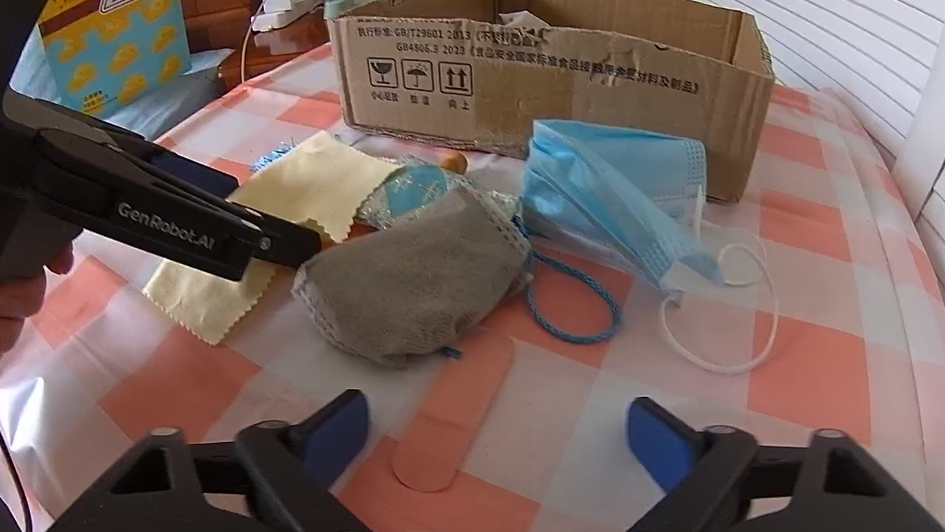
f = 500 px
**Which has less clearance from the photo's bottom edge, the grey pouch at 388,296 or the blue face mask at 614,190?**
The grey pouch.

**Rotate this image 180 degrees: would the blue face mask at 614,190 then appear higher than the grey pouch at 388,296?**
No.

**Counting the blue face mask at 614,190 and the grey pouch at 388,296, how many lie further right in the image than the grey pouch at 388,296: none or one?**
One.

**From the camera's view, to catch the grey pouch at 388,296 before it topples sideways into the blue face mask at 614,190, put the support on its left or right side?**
Right.

